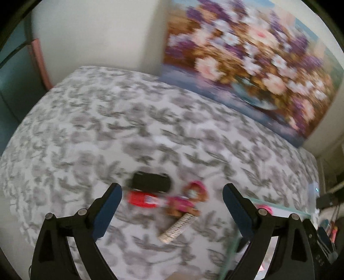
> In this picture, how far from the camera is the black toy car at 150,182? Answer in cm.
roughly 22.1 cm
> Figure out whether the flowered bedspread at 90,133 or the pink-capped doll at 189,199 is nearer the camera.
the pink-capped doll
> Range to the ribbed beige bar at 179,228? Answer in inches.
roughly 7.5 in
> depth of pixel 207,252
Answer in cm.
roughly 18.3 cm
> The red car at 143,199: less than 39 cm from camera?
yep
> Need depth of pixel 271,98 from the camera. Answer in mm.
roughly 295 mm
